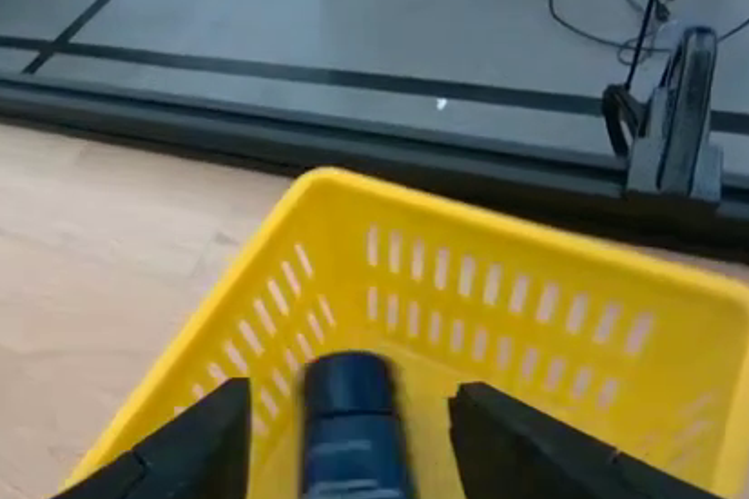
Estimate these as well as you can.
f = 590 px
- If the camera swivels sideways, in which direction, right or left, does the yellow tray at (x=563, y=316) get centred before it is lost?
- Right.
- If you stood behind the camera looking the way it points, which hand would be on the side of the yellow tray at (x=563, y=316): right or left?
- Right.
